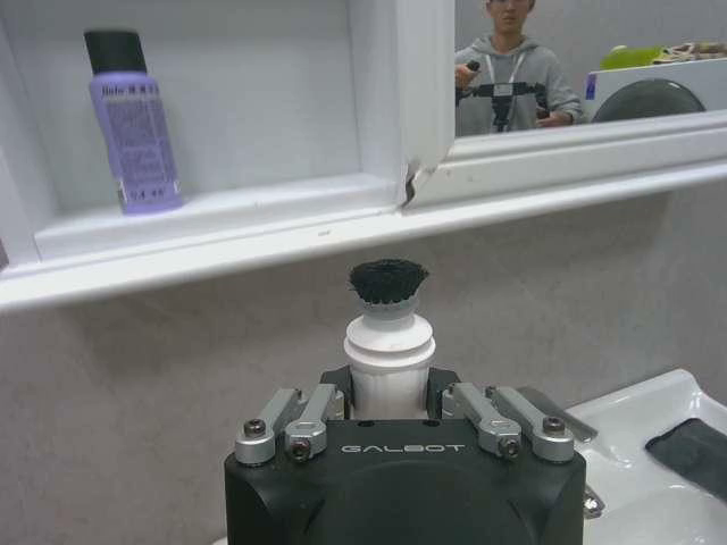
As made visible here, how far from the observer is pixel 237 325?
0.45 meters

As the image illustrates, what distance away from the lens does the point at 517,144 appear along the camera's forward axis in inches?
14.74

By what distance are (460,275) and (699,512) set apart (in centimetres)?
46.8

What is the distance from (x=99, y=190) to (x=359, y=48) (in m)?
0.25

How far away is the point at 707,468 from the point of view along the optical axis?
606 millimetres

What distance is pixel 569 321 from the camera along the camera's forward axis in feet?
2.05

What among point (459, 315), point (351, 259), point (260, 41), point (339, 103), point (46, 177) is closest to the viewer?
point (46, 177)

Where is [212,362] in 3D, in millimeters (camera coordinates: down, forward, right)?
(85, 450, -153)

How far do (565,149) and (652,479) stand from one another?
1.682ft

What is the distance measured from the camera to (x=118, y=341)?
16.15 inches

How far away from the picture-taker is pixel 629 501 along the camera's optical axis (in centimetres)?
59.4

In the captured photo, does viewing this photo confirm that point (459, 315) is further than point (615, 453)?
No

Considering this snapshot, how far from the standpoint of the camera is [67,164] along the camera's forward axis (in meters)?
0.35

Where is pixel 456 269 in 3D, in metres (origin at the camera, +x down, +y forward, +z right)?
(-0.010, 0.521, 0.105)

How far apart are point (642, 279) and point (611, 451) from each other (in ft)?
0.85

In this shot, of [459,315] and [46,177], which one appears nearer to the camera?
[46,177]

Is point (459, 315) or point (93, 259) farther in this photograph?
point (459, 315)

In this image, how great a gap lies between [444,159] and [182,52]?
0.742 ft

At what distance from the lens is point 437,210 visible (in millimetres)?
366

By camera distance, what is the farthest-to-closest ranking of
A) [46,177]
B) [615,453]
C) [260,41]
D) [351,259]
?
[615,453] > [351,259] > [260,41] > [46,177]

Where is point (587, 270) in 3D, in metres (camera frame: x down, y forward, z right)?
(-0.010, 0.607, 0.302)

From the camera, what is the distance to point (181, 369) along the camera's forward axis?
440 millimetres

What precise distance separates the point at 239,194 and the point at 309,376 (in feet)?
0.73
